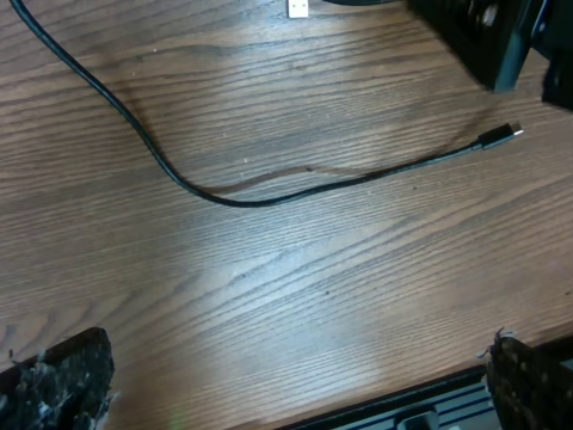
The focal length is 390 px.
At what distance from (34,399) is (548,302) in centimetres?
44.8

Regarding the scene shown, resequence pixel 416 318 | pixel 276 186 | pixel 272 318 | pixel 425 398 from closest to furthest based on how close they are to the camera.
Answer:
1. pixel 276 186
2. pixel 272 318
3. pixel 416 318
4. pixel 425 398

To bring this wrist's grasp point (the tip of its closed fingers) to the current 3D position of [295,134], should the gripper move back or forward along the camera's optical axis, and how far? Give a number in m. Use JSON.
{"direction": "forward", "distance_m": 0.175}

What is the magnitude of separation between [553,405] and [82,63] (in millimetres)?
268

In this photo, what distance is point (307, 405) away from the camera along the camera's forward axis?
1.292ft

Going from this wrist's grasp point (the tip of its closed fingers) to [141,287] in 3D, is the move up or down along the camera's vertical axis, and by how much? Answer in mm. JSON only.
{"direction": "down", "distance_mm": 22}

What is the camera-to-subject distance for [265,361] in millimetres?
359

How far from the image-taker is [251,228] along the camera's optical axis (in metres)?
0.297

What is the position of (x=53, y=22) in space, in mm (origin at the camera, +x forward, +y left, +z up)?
(223, 131, 108)

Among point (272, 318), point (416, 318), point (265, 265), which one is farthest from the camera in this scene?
point (416, 318)

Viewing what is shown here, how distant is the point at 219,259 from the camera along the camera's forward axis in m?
0.305

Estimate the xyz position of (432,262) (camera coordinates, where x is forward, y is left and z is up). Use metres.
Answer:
(0.338, -0.130, -0.042)

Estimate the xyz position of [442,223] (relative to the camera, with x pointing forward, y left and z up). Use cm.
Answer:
(32.1, -13.2, -0.8)

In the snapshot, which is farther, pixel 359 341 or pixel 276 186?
pixel 359 341

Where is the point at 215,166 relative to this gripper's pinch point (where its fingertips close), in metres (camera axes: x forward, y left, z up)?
(0.177, 0.053, 0.067)

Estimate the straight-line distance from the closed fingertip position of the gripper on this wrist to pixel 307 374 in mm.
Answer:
304

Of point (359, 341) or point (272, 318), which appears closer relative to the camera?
point (272, 318)

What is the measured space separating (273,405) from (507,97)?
0.347 metres

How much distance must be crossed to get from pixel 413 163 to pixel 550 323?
0.868 ft

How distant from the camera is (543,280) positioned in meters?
0.368

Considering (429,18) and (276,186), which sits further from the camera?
(276,186)

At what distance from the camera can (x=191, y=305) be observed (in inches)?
12.58

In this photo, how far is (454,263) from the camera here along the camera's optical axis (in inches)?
13.48

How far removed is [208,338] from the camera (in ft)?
1.105

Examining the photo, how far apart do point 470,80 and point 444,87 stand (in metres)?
0.021

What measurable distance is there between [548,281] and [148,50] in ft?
1.324

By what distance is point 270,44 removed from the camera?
0.244 metres
